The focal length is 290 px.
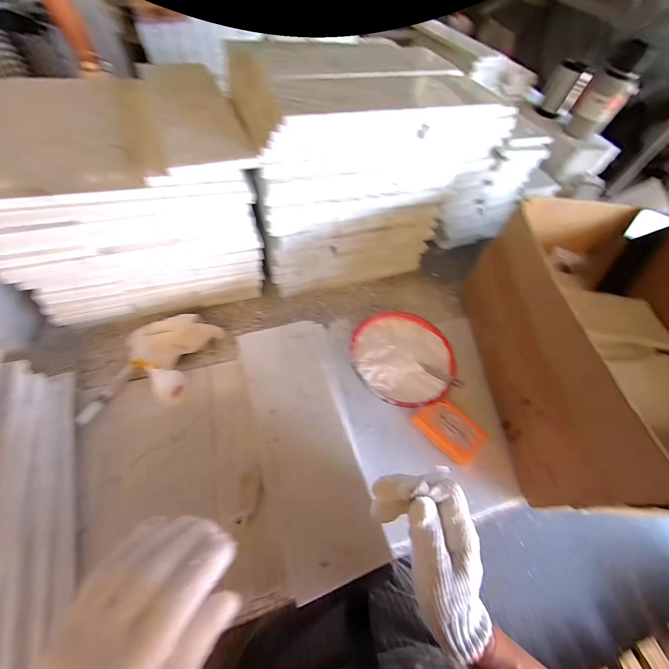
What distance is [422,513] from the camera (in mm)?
244

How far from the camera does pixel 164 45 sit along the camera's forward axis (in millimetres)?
1525

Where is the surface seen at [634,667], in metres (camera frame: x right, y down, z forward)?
(0.836, 0.928, 0.805)

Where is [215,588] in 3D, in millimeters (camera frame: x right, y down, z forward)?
(-80, 171, 194)

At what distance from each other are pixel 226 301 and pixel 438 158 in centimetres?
42.3

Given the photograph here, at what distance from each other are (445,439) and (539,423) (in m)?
0.120

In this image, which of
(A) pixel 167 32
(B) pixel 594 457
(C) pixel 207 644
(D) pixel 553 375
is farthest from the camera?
(A) pixel 167 32

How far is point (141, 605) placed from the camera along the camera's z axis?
0.171 meters

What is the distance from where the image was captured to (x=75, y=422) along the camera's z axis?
1.266 feet

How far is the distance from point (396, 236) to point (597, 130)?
82.5cm

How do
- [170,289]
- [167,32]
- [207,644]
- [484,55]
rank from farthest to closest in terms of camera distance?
[167,32] → [484,55] → [170,289] → [207,644]

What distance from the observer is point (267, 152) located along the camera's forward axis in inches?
13.88

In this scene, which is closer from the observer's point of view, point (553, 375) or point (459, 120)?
point (553, 375)

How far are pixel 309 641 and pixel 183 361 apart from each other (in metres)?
0.412

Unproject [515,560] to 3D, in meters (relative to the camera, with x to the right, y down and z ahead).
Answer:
(0.634, 0.793, 1.013)

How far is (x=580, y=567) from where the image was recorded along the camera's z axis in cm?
97.2

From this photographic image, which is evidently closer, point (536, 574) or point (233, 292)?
point (233, 292)

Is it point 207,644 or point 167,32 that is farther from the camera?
point 167,32

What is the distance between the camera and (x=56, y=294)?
40.3 cm

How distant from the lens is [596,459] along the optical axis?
1.020 feet

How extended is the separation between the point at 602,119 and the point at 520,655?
1.244 m

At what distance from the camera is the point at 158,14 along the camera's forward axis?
1459 millimetres

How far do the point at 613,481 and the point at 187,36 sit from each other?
2.400 m
